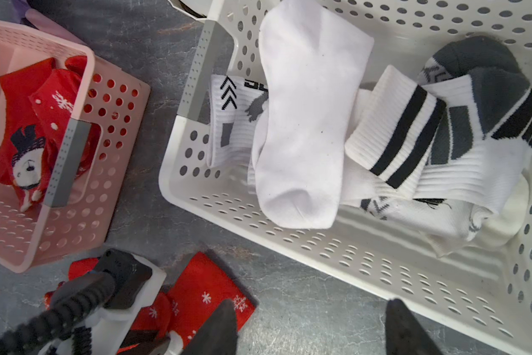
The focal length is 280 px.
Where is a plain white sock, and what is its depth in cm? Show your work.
Location: (313, 48)
Edge pixels: (276, 223), (322, 7)
Span in the image = √((322 - 276)² + (223 - 7)²) = 221 px
Physical span ≈ 16.0 cm
Depth = focal length × physical span / span in the image = 280 × 16.0 / 221 = 20.3 cm
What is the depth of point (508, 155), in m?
0.189
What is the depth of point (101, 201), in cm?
31.9
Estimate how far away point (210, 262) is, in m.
0.299
